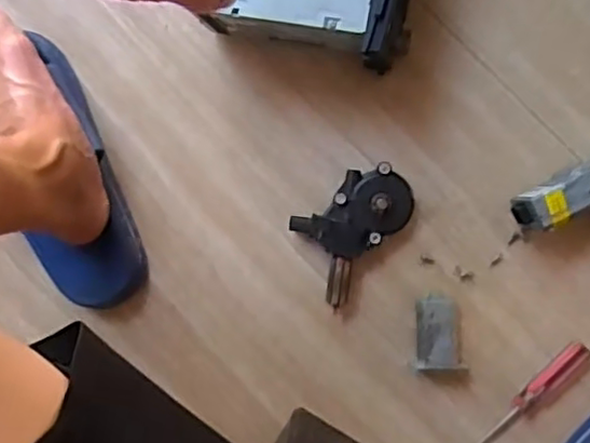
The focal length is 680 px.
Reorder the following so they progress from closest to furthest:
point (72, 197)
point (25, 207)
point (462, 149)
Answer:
point (25, 207), point (72, 197), point (462, 149)

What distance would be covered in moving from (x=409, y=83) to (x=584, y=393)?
0.34 m

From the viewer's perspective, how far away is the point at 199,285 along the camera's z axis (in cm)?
68.1

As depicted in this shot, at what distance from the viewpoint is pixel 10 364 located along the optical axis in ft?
1.10

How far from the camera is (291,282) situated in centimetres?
67.2

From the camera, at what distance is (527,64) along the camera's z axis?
2.065 ft

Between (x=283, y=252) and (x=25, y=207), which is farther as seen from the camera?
(x=283, y=252)

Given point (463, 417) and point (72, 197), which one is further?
point (463, 417)

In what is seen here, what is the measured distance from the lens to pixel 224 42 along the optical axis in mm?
652

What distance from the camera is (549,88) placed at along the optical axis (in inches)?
24.89

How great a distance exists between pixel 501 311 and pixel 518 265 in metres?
0.05

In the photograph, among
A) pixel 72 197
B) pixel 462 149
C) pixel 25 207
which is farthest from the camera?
pixel 462 149

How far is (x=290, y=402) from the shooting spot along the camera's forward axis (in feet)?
2.24

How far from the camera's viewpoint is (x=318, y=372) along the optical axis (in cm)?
68.2

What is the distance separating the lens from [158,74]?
65.9 centimetres

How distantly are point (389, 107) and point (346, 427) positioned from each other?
1.043ft

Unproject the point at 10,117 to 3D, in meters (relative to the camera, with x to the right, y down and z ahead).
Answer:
(-0.250, -0.092, 0.587)

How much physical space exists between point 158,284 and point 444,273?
28.4 cm

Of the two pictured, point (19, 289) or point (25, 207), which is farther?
point (19, 289)

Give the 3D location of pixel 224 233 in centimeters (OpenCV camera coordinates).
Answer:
(-7.0, 1.2, 67.8)

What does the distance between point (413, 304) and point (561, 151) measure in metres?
0.20

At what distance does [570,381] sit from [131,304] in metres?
0.43

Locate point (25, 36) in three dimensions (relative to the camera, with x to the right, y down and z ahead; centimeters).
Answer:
(-25.3, -17.4, 62.2)
